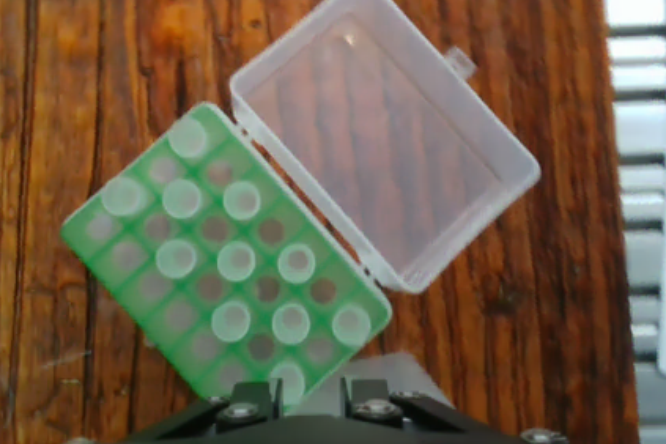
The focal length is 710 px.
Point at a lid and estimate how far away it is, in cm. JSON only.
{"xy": [407, 162], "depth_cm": 43.7}
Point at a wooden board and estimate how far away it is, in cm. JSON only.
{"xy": [25, 38], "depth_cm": 43.9}
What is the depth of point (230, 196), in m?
0.293
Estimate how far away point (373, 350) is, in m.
0.432
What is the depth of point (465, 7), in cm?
44.4
